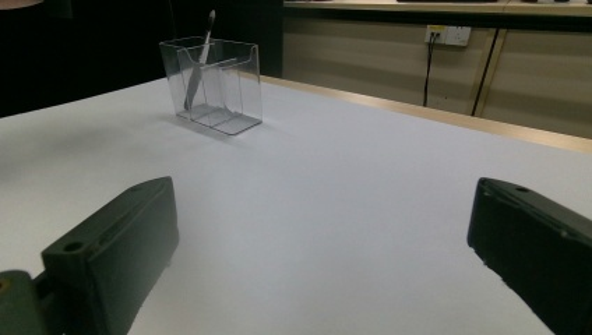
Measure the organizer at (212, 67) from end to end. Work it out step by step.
Physical size ≈ 12.2 cm
Endpoints: (208, 40), (215, 128)
Size in pixels = √((215 - 208)² + (128 - 40)²) = 88 px
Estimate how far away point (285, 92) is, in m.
0.519
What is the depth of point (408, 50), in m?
1.385
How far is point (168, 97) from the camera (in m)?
0.521
